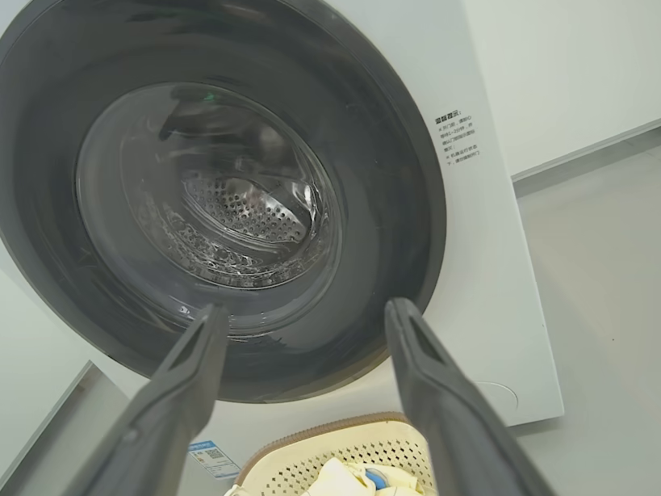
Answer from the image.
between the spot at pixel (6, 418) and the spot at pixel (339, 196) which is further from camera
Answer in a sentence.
That would be the spot at pixel (6, 418).
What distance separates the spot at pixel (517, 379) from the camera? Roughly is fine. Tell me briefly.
Roughly 49 cm.
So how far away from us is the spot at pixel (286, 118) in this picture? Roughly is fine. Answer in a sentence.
The spot at pixel (286, 118) sits about 34 cm away.
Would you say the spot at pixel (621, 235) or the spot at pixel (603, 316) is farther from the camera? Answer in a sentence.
The spot at pixel (621, 235) is further away.
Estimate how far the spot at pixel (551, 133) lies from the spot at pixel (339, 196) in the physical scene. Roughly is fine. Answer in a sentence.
They're about 79 cm apart.
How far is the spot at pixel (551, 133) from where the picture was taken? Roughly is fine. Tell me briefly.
Approximately 95 cm.
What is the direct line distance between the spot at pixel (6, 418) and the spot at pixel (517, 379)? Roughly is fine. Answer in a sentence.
It comes to 122 cm.
